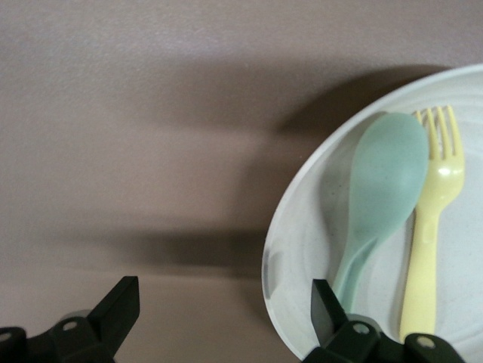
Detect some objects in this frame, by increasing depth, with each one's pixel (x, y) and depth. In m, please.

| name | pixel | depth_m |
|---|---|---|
| green plastic spoon | [389, 169] | 0.137 |
| yellow plastic fork | [444, 179] | 0.149 |
| white plate | [305, 241] | 0.173 |

